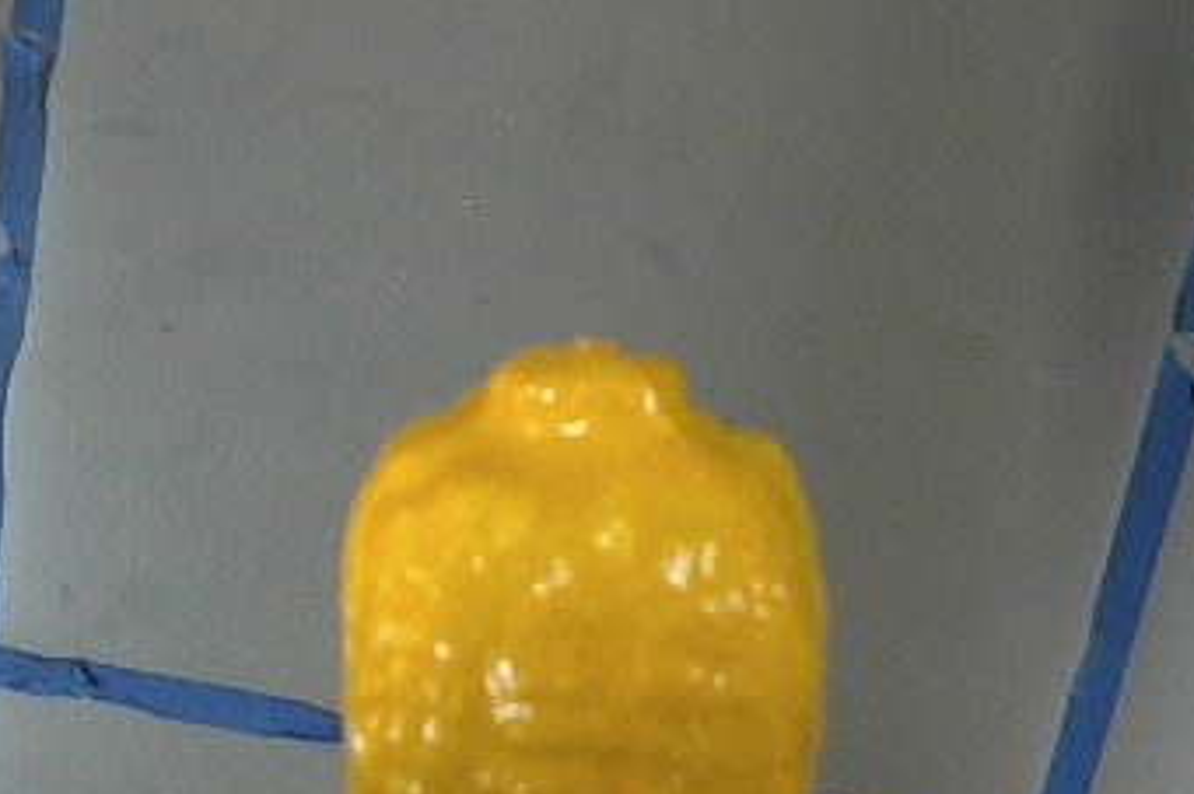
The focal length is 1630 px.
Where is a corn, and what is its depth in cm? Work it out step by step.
Pixel: (579, 564)
Opposite edges: (351, 785), (810, 785)
Span in the image = 810 - 351 = 459 px
Real span ≈ 4.0 cm
Distance from the camera = focal length * real span / span in the image = 1630 * 4.0 / 459 = 14.2 cm
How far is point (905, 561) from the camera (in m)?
0.334
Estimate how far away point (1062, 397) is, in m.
0.325
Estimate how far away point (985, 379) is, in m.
0.324
